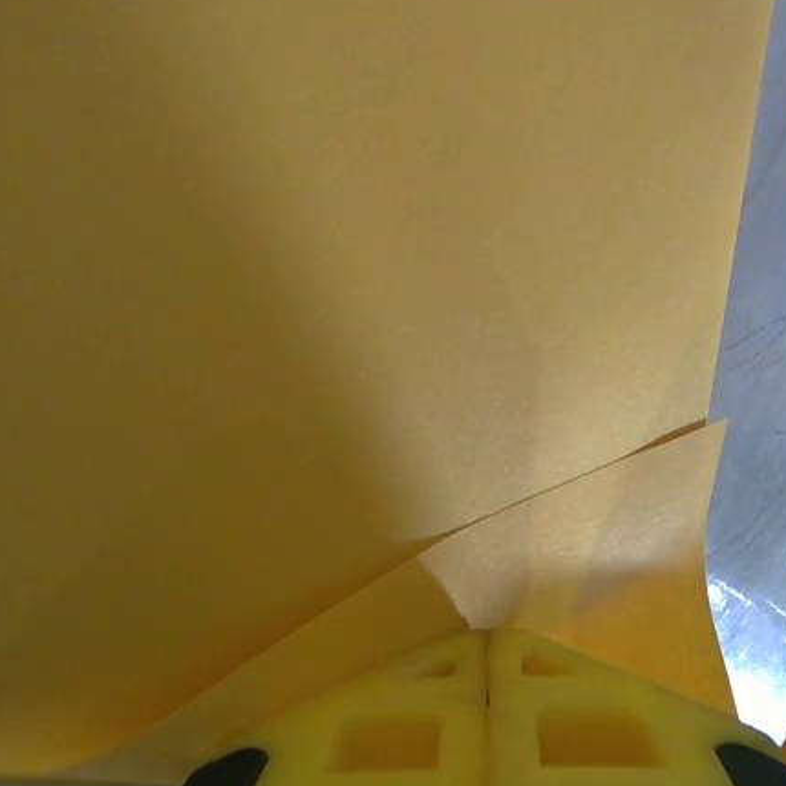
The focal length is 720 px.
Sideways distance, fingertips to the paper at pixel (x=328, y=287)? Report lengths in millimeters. 13 to the left
